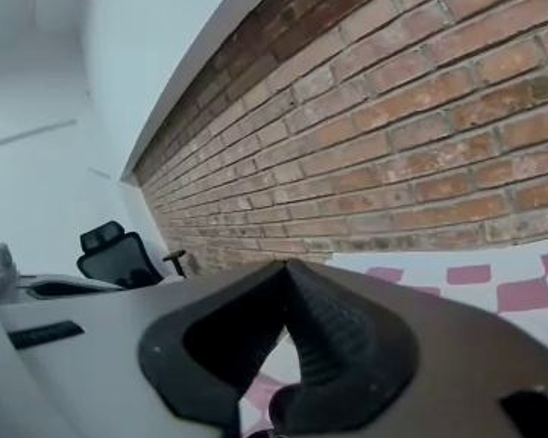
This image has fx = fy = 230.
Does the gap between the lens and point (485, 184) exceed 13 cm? yes
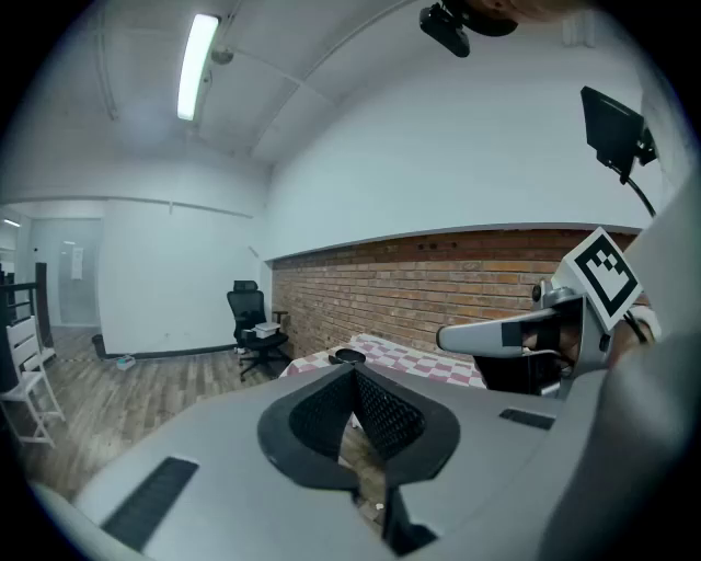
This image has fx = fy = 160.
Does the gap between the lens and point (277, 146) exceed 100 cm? yes
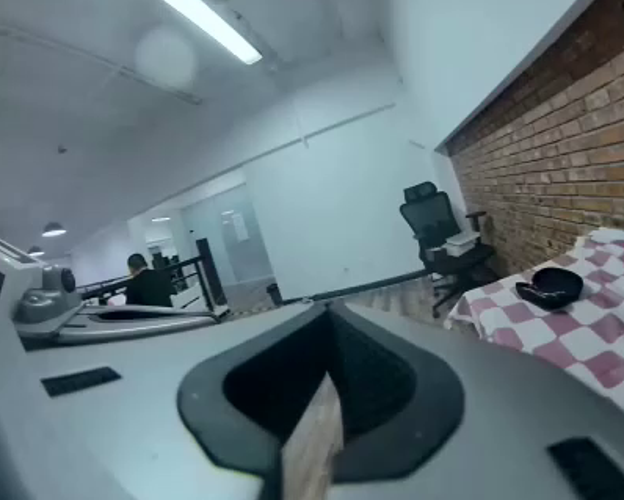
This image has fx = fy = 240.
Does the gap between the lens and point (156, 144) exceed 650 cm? no
